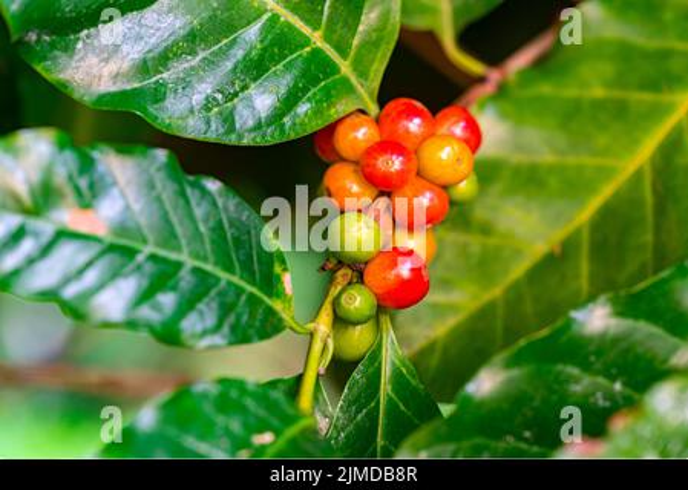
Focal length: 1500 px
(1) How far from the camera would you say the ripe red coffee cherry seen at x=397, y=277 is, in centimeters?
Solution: approximately 34.0 cm
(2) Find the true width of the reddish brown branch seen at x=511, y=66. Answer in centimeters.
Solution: approximately 0.5 cm
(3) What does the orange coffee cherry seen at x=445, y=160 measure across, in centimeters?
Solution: approximately 1.3 cm
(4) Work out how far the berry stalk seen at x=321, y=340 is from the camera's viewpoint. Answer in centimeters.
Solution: approximately 33.4 cm
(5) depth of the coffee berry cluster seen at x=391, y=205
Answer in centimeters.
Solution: approximately 35.5 cm
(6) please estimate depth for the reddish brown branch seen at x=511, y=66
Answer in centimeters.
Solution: approximately 43.7 cm
